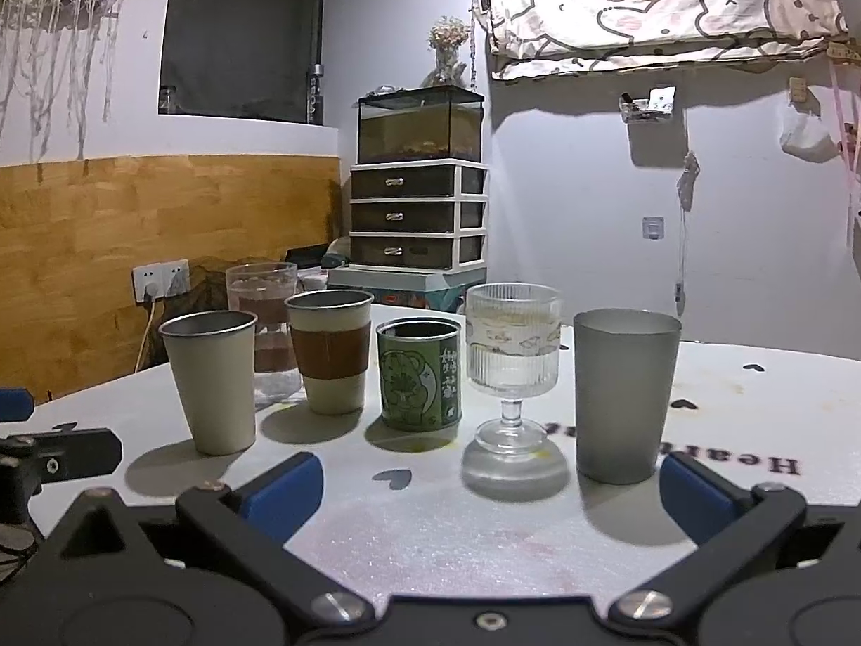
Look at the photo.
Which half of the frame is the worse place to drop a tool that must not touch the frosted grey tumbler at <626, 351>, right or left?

right

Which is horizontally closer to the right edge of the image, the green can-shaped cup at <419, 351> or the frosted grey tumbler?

the frosted grey tumbler

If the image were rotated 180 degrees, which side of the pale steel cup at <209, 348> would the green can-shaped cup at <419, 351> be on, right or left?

left

